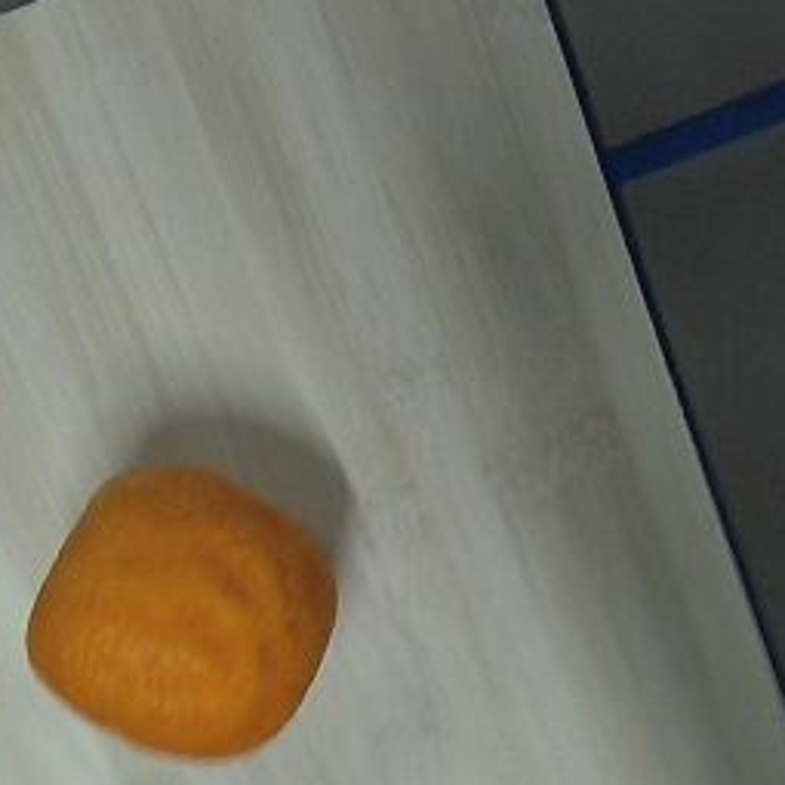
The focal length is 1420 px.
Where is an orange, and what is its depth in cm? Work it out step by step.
Pixel: (186, 607)
Edge pixels: (62, 551), (313, 676)
Apparent span = √((313 - 62)² + (676 - 551)²) = 280 px
Physical span ≈ 6.4 cm
Depth = focal length · physical span / apparent span = 1420 · 6.4 / 280 = 32.5 cm
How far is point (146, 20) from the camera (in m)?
0.335
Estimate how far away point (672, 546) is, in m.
0.375
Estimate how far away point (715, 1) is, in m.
0.341
